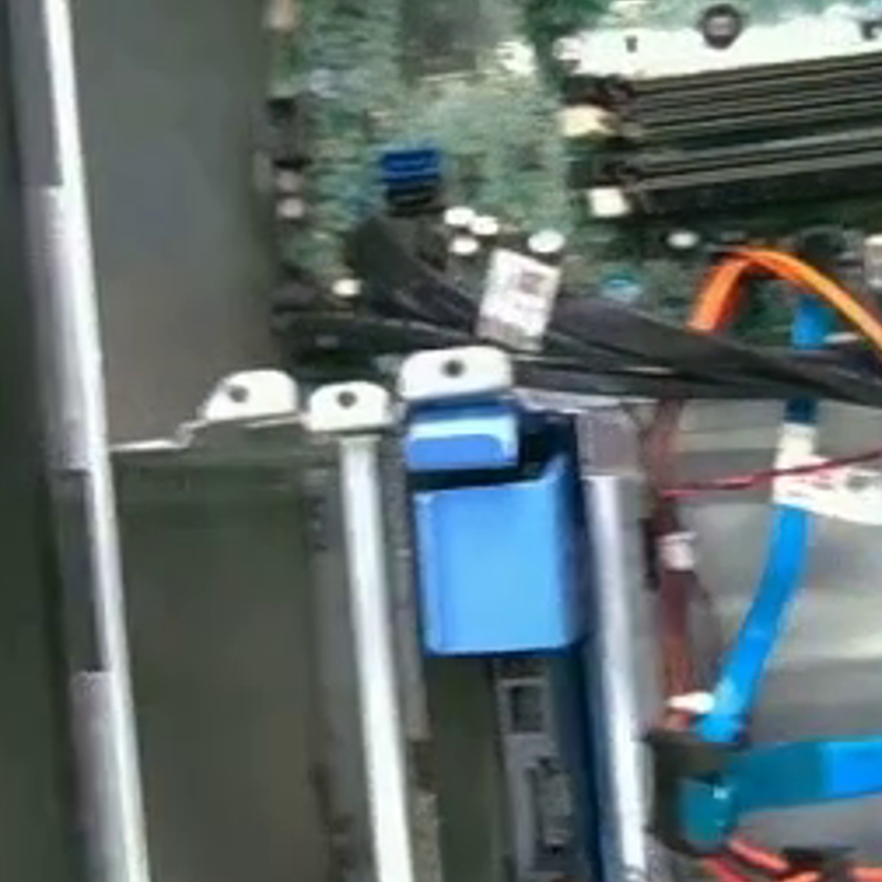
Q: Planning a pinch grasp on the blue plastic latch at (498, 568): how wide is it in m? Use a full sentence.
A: The true width of the blue plastic latch at (498, 568) is 0.026 m.
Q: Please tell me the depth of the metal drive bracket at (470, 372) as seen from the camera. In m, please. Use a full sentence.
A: The range from the camera to the metal drive bracket at (470, 372) is 0.217 m.
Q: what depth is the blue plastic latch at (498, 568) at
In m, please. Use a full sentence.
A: The estimated depth of the blue plastic latch at (498, 568) from the camera is 0.219 m.
